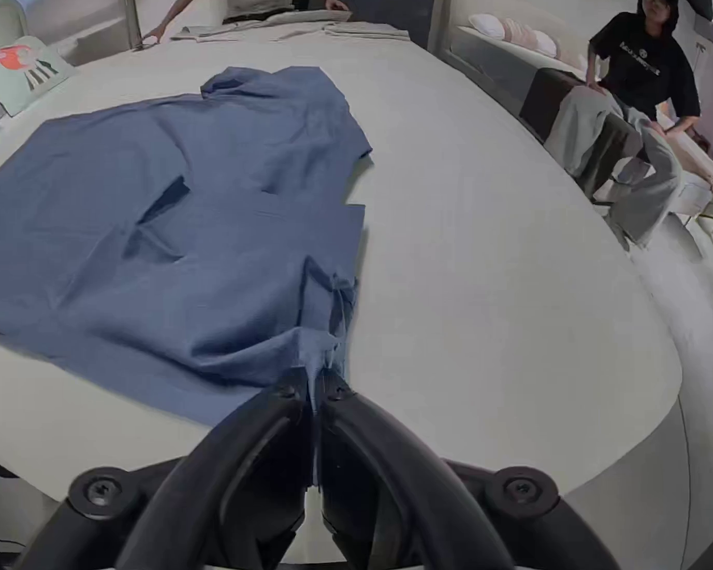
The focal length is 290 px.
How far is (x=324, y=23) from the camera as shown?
2.714 feet

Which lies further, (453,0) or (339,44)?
(453,0)

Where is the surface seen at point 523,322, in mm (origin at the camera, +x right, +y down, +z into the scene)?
(127, 31, 203)

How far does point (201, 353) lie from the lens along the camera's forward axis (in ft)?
0.455

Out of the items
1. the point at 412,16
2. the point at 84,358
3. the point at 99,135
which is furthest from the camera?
the point at 412,16

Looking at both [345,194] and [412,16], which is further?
[412,16]

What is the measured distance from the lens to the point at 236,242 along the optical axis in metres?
0.195

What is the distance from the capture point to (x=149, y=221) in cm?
19.8

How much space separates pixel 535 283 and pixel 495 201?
0.100m

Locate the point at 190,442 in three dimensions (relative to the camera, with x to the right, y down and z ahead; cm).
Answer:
(-8.8, 9.2, 13.4)

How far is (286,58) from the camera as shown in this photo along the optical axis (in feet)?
1.660

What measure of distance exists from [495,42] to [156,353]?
2460 millimetres

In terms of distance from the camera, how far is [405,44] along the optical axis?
0.711 m

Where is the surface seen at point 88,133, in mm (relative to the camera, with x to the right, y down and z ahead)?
(-416, -225, 284)

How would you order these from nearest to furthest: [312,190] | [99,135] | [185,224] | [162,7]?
[185,224] < [312,190] < [99,135] < [162,7]

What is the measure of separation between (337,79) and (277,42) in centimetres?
43.5

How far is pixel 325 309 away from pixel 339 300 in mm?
13

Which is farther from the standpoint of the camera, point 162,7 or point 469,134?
point 162,7

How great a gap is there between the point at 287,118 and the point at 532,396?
37.0 cm

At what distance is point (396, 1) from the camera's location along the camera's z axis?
5.926ft

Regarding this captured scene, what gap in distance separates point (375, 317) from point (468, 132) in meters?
0.319

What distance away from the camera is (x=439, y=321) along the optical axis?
0.197 m

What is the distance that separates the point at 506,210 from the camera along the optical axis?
0.270 metres
